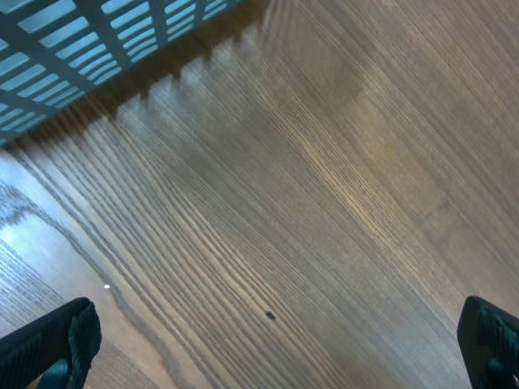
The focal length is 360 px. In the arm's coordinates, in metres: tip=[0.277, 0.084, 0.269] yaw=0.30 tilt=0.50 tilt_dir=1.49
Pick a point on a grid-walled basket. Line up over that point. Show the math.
Grid-walled basket: at (26, 46)
Where the gripper would land: (223, 223)
Error right in the image ~ -0.108 m
Error up in the image ~ 0.106 m
Image right, in the arm's axes = (cos(yaw), sin(yaw)) = (cos(0.30), sin(0.30)) = (0.955, 0.296)
Image up, in the arm's axes = (-sin(yaw), cos(yaw)) = (-0.296, 0.955)
Move = error right * image right + error up * image up = -0.108 * (0.955, 0.296) + 0.106 * (-0.296, 0.955) = (-0.135, 0.069) m
Target = tip + move = (0.277, 0.084) + (-0.135, 0.069) = (0.142, 0.153) m
Distance to move = sqrt((-0.135)**2 + 0.069**2) = 0.152 m
Lined up before moving (within 0.02 m)? 0.152 >= 0.02, so no
